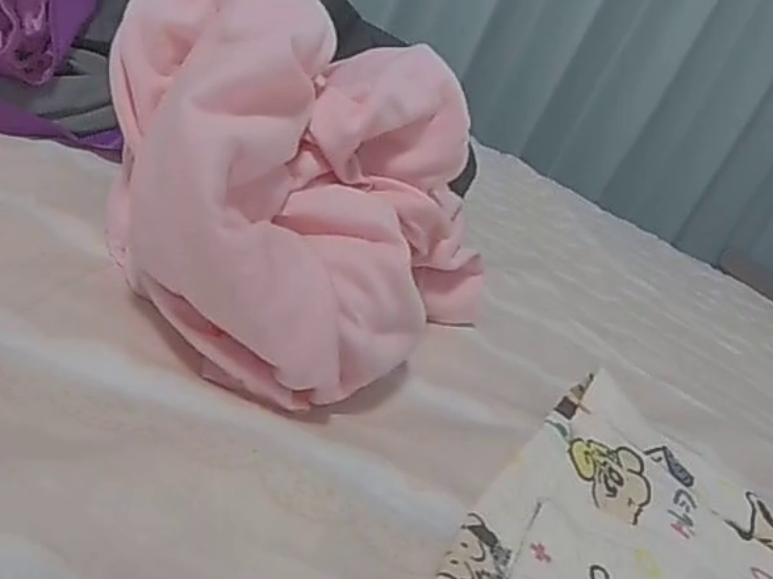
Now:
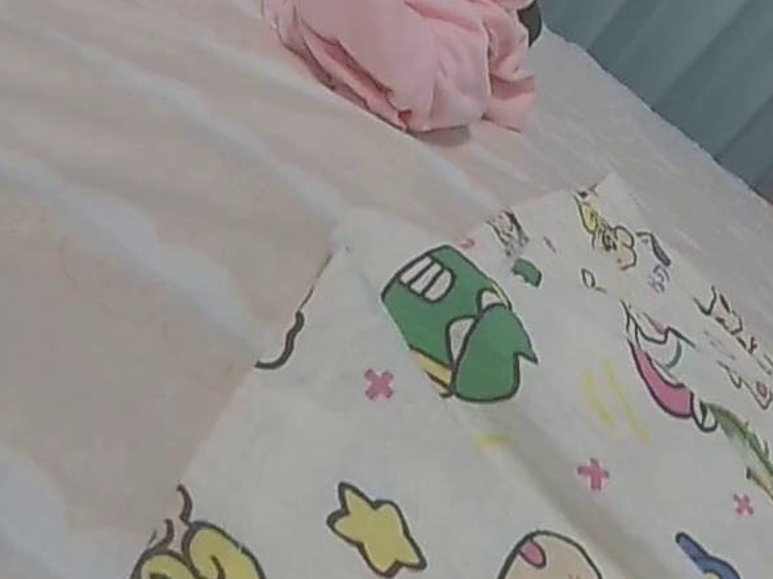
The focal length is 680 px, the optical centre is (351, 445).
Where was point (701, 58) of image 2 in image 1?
[641, 139]
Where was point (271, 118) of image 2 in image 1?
[80, 489]
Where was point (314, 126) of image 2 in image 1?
[155, 477]
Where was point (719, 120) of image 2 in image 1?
[670, 198]
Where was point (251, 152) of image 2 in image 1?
out of view
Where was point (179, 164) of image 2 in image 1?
out of view
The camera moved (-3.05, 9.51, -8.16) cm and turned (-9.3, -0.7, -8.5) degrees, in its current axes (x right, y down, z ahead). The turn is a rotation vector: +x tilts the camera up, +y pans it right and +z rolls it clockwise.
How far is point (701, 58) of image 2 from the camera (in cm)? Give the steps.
Same point in image 1: (641, 139)
Lens distortion: too large to triangulate
Estimated depth ≈ 126.1 cm
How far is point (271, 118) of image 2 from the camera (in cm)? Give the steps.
Same point in image 1: (80, 489)
Lens distortion: too large to triangulate
Estimated depth ≈ 23.2 cm
